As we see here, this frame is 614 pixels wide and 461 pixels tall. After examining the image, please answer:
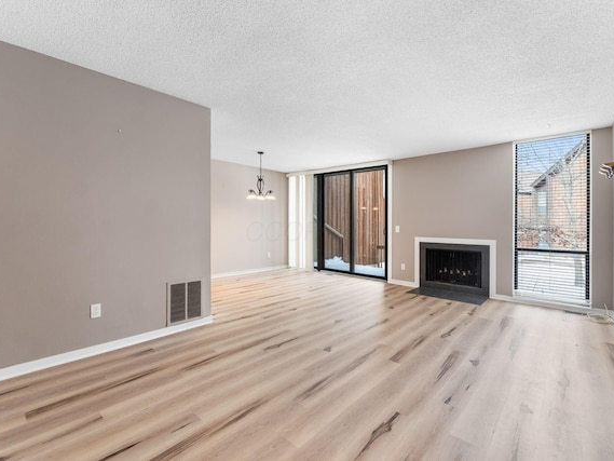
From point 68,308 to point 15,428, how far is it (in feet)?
3.46

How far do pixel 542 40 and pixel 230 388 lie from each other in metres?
3.44

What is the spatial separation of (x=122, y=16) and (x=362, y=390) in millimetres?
3101

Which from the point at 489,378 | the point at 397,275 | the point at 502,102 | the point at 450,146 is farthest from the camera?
the point at 397,275

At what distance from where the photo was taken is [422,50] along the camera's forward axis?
7.64ft

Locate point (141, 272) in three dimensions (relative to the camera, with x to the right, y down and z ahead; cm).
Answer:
(-170, 43, 315)

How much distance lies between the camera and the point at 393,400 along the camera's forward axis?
2.07 metres

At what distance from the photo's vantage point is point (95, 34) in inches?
89.6

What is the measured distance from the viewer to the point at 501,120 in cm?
378

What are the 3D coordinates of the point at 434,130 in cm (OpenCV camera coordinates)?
(181, -143, 423)

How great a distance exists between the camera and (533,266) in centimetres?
460

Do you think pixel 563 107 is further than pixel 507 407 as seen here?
Yes

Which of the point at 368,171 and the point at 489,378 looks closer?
the point at 489,378

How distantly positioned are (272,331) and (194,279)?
1.11 metres

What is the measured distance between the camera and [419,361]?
8.69 ft

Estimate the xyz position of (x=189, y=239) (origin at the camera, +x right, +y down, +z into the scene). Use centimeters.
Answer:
(-136, 10, 353)

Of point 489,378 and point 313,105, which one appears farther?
point 313,105

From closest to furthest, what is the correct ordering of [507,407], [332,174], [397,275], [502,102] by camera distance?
[507,407], [502,102], [397,275], [332,174]

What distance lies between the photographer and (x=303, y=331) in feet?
11.1

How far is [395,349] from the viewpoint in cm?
290

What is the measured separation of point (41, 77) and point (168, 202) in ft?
4.70

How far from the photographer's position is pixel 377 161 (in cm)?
641

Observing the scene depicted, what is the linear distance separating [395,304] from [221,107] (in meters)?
3.59
